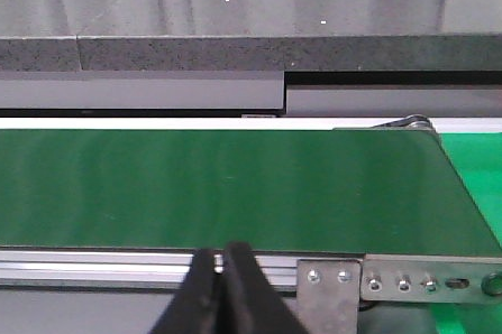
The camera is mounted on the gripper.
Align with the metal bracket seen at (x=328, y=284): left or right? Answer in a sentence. From the hand's current position, the metal bracket seen at (x=328, y=284) is to the right.
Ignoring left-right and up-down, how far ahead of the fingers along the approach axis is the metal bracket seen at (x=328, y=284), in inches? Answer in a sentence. For the fingertips to be even with the metal bracket seen at (x=328, y=284), the arm must advance 6.1 inches.
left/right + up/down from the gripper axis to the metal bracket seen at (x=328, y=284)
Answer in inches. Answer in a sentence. Aligning the claw with the metal bracket seen at (x=328, y=284) in the gripper frame takes 2.2 inches right and 4.2 inches down.
